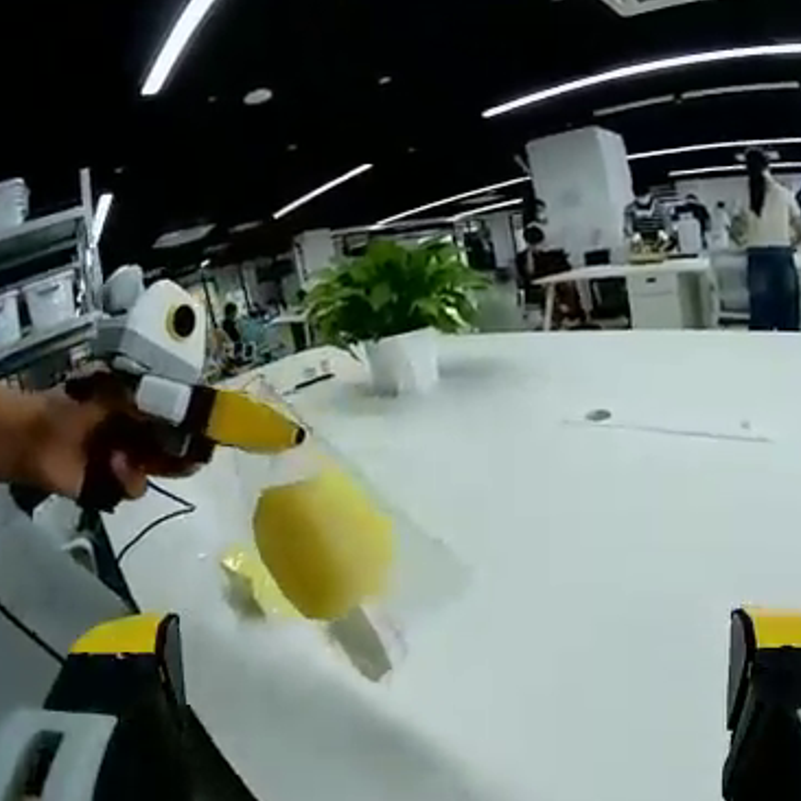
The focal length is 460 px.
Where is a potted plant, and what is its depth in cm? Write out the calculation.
Position in the image: (388, 300)
Edge pixels: (361, 347), (451, 245)
Span in the image = √((451 - 361)² + (347 - 245)²) = 136 px
Real span ≈ 27.6 cm
Distance from the camera = focal length × real span / span in the image = 460 × 27.6 / 136 = 93.4 cm
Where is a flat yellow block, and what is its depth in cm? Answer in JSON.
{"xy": [248, 583], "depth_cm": 35.2}
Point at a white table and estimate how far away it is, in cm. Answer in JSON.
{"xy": [738, 491], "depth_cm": 38.1}
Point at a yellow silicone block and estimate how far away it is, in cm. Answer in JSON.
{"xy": [322, 541], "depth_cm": 19.6}
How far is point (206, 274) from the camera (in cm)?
511.4
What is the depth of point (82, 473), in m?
0.234
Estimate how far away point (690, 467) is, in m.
0.447
